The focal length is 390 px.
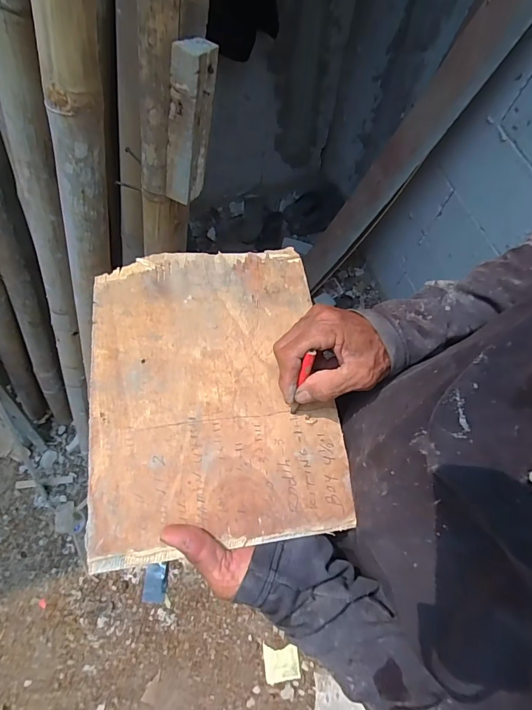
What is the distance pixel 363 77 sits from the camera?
129.6 centimetres

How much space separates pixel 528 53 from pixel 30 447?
5.742 ft

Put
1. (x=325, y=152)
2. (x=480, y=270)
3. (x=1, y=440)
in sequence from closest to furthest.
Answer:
(x=480, y=270), (x=1, y=440), (x=325, y=152)

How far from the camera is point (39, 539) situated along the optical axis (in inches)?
50.83

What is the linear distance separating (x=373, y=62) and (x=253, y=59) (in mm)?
396

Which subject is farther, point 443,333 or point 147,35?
point 147,35

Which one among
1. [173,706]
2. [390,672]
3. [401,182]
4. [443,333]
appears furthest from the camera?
[173,706]

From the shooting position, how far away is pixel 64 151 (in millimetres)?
436

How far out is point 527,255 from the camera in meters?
0.401

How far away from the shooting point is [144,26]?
42.1 centimetres

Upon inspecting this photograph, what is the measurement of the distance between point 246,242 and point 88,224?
1245mm

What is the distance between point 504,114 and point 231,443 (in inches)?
38.98

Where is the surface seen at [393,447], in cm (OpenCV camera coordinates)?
(10.7, 7.8, 33.7)

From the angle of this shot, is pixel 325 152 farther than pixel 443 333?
Yes

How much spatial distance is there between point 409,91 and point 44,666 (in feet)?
6.558

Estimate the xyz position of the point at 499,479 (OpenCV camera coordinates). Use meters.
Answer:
(0.130, 0.069, 0.223)

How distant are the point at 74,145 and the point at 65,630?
4.540 ft

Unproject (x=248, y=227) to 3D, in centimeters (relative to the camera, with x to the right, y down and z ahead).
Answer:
(-8.3, -58.4, 172.6)

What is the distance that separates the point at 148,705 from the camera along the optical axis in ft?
3.831

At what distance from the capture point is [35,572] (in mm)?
1265

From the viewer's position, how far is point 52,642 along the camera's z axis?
1.204 meters

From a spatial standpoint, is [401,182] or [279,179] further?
[279,179]

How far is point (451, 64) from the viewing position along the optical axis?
32.34 inches
